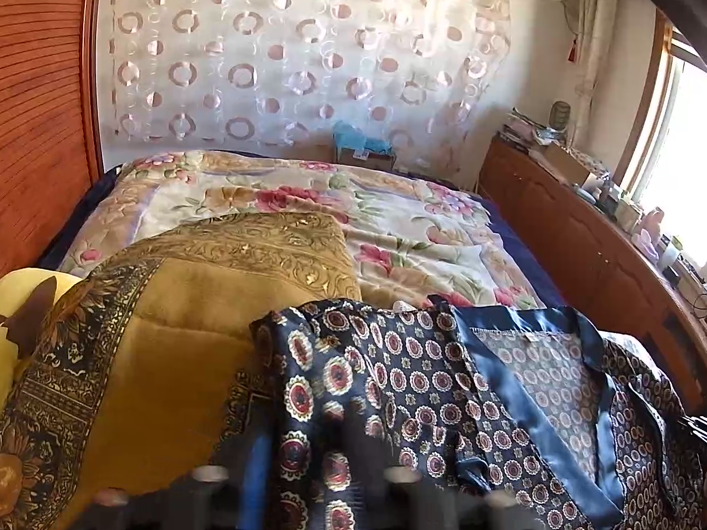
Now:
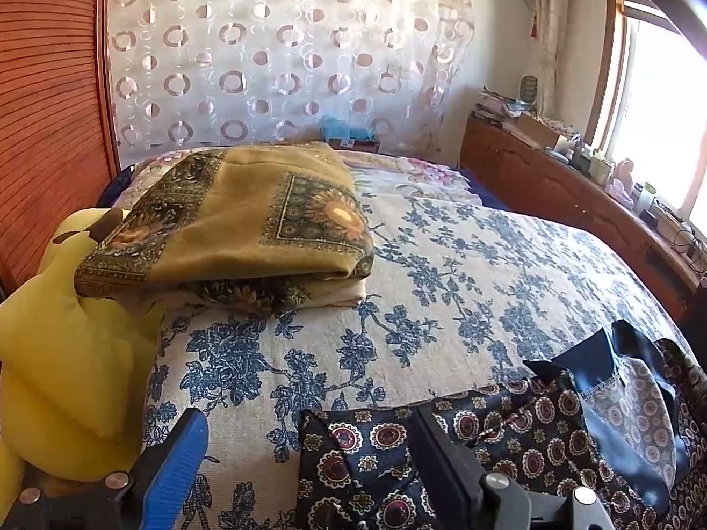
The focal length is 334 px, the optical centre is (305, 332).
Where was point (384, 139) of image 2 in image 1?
[402, 154]
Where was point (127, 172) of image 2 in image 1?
[111, 174]
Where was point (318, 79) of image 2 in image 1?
[337, 81]
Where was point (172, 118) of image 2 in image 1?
[174, 109]
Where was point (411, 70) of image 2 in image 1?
[438, 81]
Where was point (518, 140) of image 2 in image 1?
[544, 171]
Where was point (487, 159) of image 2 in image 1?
[507, 186]
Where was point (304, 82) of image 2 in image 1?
[321, 83]
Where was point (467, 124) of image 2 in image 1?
[491, 145]
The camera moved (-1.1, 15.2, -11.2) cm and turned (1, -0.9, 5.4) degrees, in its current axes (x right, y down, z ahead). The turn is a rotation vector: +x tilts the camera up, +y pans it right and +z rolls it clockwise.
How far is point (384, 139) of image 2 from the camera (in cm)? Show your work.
Match in image 1: (402, 154)
Lens distortion: too large to triangulate
Depth by eye ≈ 189.2 cm
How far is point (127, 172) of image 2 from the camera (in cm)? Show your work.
Match in image 1: (111, 174)
Lens distortion: too large to triangulate
Depth by eye ≈ 100.3 cm
